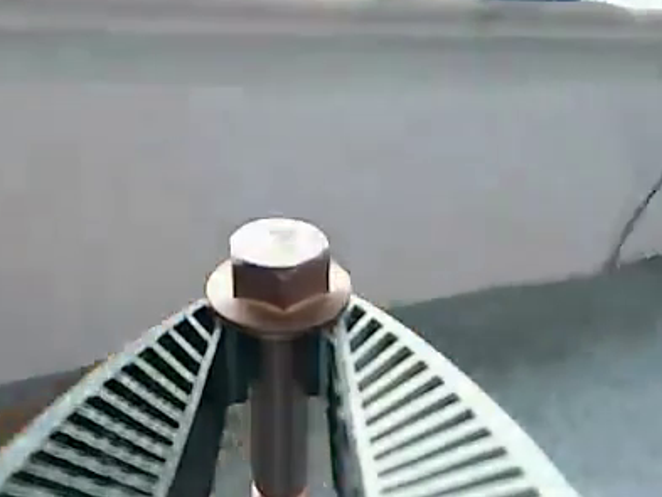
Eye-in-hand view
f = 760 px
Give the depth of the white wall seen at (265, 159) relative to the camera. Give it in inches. The white wall seen at (265, 159) sits about 19.8 inches away.
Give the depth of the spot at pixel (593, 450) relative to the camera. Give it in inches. The spot at pixel (593, 450) sits about 21.3 inches away.
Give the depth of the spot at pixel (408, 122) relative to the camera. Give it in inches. The spot at pixel (408, 122) sits about 22.0 inches away.
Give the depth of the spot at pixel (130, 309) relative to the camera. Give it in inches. The spot at pixel (130, 309) sits about 19.6 inches away.
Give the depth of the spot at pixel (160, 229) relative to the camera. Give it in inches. The spot at pixel (160, 229) sits about 19.1 inches away.
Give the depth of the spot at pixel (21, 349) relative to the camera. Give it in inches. The spot at pixel (21, 349) sits about 18.5 inches away.
